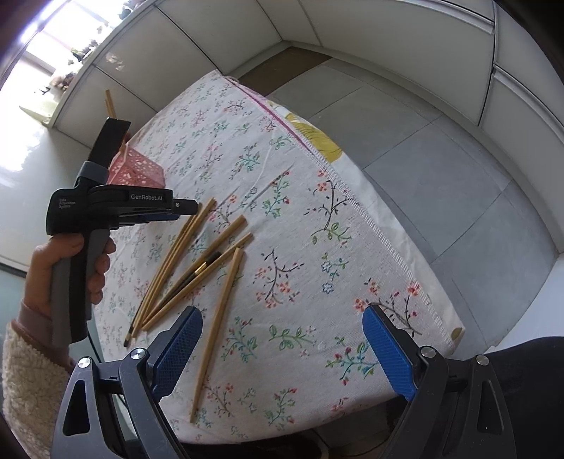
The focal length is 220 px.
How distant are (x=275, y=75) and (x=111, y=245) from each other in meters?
1.084

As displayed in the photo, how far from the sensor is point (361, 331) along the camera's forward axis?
0.513 ft

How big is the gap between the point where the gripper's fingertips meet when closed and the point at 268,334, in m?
0.076

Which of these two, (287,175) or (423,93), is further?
(423,93)

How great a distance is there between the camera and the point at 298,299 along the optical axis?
0.187 meters

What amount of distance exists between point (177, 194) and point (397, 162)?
526 millimetres

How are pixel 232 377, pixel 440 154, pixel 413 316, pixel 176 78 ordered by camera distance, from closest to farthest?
1. pixel 413 316
2. pixel 232 377
3. pixel 440 154
4. pixel 176 78

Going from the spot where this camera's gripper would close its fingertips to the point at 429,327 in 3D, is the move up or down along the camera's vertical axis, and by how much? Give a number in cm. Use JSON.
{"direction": "down", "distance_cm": 2.3}

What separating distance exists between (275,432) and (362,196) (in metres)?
0.244

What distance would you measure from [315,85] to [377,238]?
32.98 inches

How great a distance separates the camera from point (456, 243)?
0.388 m

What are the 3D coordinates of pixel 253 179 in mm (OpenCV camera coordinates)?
(-36, -82, 249)

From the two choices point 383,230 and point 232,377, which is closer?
point 383,230

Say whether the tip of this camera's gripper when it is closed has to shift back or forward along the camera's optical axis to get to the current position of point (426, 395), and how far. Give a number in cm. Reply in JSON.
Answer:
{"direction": "back", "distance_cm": 8.4}

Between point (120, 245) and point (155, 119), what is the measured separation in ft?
1.311

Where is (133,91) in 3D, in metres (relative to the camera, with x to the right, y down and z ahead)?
(-0.762, -0.790, 0.678)

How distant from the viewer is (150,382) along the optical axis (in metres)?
0.058

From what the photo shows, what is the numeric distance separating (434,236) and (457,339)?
382mm

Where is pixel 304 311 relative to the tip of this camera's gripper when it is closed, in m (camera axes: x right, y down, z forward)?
(0.017, 0.018, 0.053)

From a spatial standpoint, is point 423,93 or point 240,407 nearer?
point 240,407

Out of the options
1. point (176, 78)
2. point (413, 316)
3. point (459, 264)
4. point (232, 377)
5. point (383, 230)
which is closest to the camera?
point (413, 316)

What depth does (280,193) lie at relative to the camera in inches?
8.86

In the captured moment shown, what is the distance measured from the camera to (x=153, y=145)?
433mm

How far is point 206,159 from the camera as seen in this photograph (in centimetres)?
30.6

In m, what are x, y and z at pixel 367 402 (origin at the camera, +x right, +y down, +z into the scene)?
(0.069, 0.126, 0.136)

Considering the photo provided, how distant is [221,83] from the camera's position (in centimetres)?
38.5

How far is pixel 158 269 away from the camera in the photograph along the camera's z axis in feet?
0.957
